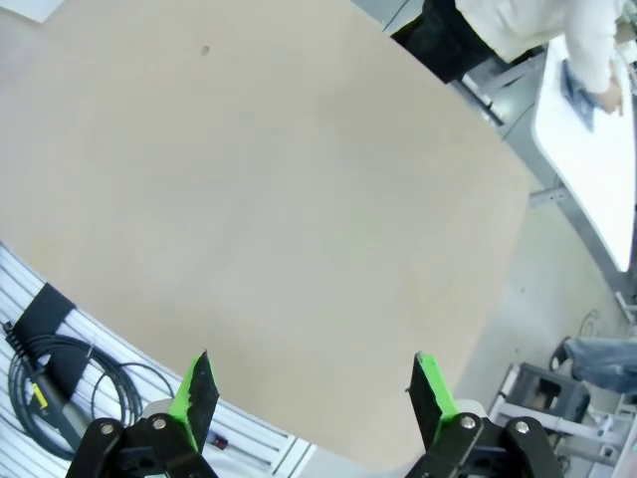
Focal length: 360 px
nearer the camera? the point at (x=509, y=408) or the point at (x=82, y=313) Looks like the point at (x=82, y=313).
Which is farther away in this picture, the point at (x=60, y=352) or the point at (x=577, y=348)? The point at (x=577, y=348) is more distant.
distance from camera to the point at (x=334, y=158)? 47.4cm, roughly.
More than 20cm between the camera and the point at (x=84, y=453)? no
What's the camera depth reading for the point at (x=50, y=324)? Roughly 43.1cm from the viewpoint.
